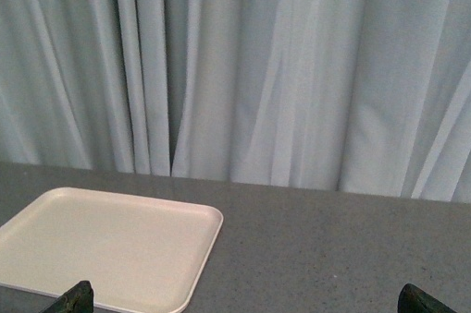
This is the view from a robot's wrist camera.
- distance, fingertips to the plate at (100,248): 44.2 centimetres
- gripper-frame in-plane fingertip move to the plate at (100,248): 16.9 centimetres left and 23.0 centimetres down
